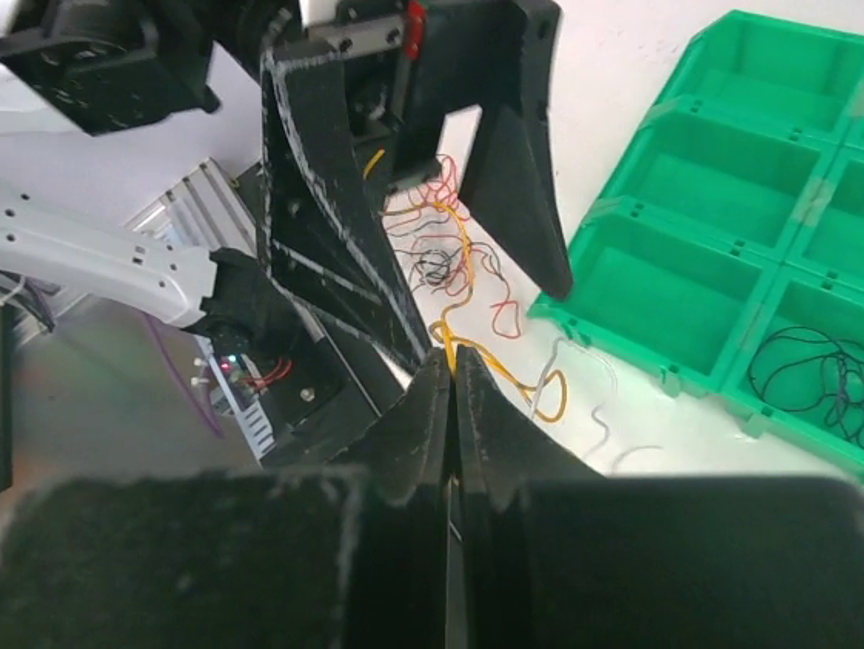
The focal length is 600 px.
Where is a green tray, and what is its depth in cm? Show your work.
Pixel: (781, 74)
Edges: (682, 57), (863, 93)
Size in the image = sqrt((863 - 682)^2 + (93 - 57)^2) = 185 px
True size: about 17.9 cm
Distance from the camera = focal length * true size / size in the image = 600 * 17.9 / 185 = 58.1 cm
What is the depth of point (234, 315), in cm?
54.7
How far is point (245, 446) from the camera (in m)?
0.63
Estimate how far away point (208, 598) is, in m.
0.03
